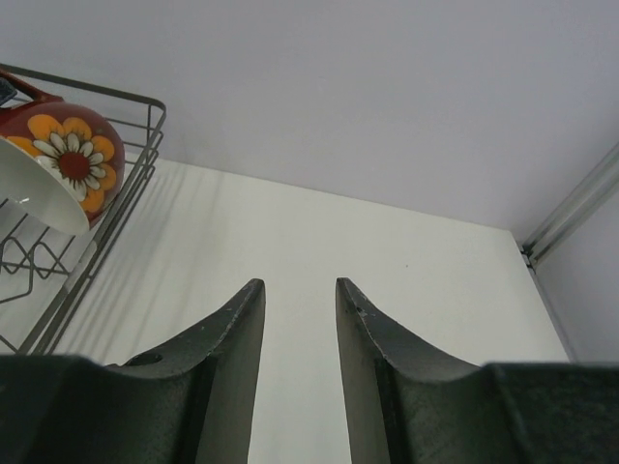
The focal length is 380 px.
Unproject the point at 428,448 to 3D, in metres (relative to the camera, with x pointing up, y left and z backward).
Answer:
(-0.029, -0.016, -0.051)

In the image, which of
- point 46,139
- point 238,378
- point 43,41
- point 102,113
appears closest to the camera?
point 238,378

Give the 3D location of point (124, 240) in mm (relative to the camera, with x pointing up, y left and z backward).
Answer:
(-6, 221, -450)

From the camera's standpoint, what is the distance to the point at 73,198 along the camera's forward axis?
28.8 centimetres

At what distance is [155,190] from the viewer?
51.5cm

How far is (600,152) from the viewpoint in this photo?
51.9cm

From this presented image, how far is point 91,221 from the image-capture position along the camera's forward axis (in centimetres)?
31.3

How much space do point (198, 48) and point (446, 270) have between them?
17.00 inches

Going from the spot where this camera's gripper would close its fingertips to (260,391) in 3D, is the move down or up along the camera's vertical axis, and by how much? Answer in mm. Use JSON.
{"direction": "down", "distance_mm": 130}

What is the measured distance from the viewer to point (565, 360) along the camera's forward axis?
472 mm

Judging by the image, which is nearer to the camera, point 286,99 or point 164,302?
point 164,302

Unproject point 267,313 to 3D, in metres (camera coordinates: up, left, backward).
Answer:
(-0.088, 0.047, -0.424)

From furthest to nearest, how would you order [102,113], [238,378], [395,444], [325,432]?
[102,113] > [325,432] > [238,378] > [395,444]

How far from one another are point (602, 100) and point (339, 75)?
32.8 cm

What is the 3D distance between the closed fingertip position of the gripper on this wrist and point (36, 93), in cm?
29.3

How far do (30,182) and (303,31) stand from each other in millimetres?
314

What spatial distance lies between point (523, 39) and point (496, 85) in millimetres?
55

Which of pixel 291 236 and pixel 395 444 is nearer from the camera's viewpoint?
pixel 395 444

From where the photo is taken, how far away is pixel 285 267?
47.5 cm

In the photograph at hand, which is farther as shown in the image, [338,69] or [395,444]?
[338,69]

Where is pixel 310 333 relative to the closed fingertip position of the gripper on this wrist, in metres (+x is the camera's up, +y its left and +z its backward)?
(-0.088, -0.005, -0.271)

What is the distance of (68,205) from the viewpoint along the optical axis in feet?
0.962

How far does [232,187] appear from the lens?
55.6 cm

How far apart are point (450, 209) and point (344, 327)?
21.13 inches

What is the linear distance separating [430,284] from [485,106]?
0.240 meters

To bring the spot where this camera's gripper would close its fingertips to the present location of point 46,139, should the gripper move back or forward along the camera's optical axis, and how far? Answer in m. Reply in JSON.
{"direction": "forward", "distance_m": 0.125}

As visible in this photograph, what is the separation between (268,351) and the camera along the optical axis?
0.394m
